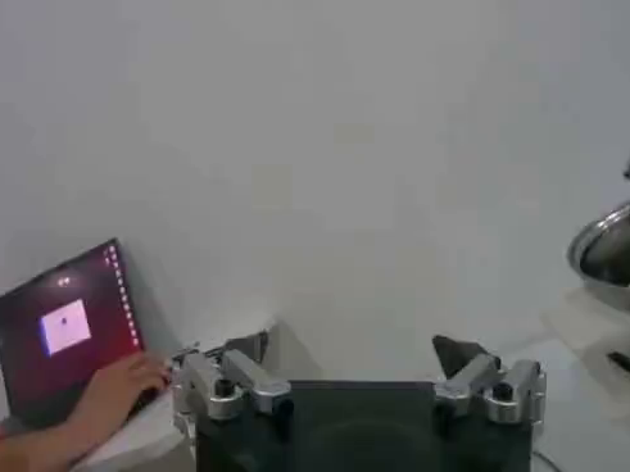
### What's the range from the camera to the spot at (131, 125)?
approx. 81.7 cm

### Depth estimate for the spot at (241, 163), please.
approx. 75.9 cm

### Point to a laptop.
(64, 327)

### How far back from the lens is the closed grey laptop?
closed grey laptop not found

